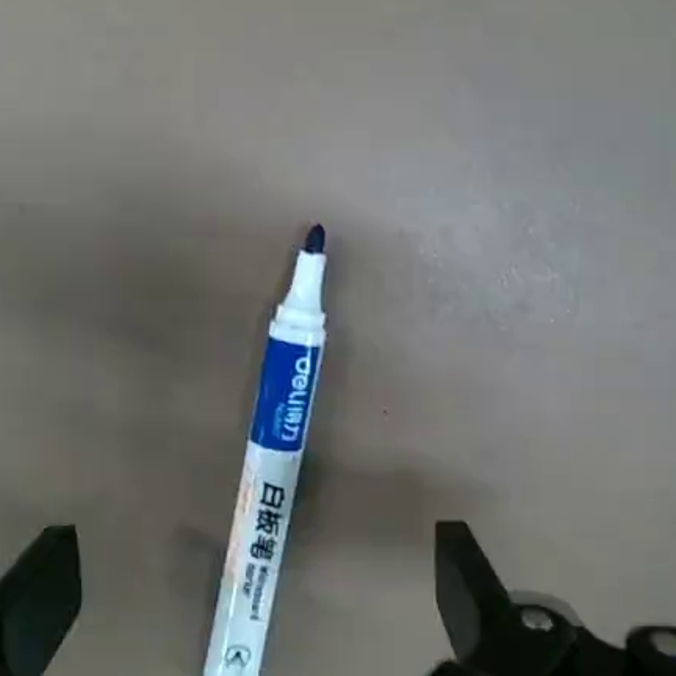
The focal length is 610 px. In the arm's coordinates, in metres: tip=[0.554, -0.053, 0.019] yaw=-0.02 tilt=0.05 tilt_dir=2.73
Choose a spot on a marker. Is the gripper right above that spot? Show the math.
Marker: at (271, 462)
Going straight down, the gripper lands at: (264, 521)
Offset right in the picture ≈ 0.002 m
Offset up in the picture ≈ 0.017 m
Picture right, in the arm's axes = (cos(yaw), sin(yaw)) = (cos(-0.02), sin(-0.02)) = (1.000, -0.020)
Picture up, in the arm's axes = (-sin(yaw), cos(yaw)) = (0.020, 1.000)
Move = offset right · picture right + offset up · picture up = 0.002 · (1.000, -0.020) + 0.017 · (0.020, 1.000) = (0.002, 0.017) m
Target = tip + move = (0.554, -0.053) + (0.002, 0.017) = (0.556, -0.036) m
Distance to move = √(0.002² + 0.017²) = 0.017 m
Lined up (within 0.02 m)? 0.017 < 0.02, so yes
